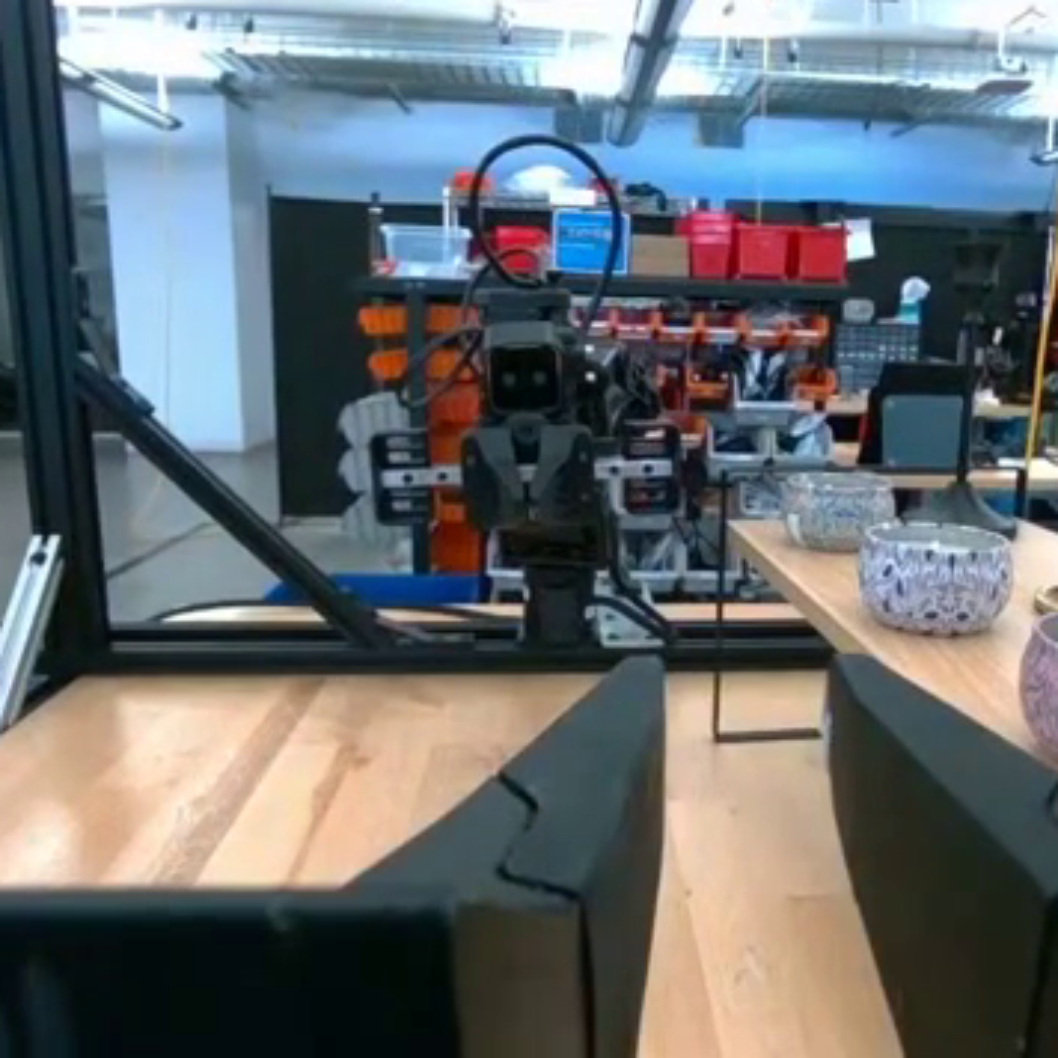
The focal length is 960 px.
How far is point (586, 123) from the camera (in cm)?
491.6
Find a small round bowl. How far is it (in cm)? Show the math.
Location: (931, 566)
Endpoints: (860, 579), (1011, 579)
Span in pixels = 1011 − 860 = 151 px
Actual span ≈ 5.9 cm
Distance = focal length × actual span / span in pixels = 960 × 5.9 / 151 = 37.5 cm
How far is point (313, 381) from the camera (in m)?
4.42
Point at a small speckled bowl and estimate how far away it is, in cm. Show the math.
Location: (839, 503)
Endpoints: (783, 512), (893, 512)
Span in pixels = 893 − 783 = 110 px
Actual span ≈ 5.9 cm
Distance = focal length × actual span / span in pixels = 960 × 5.9 / 110 = 51.5 cm
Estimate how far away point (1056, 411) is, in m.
2.84
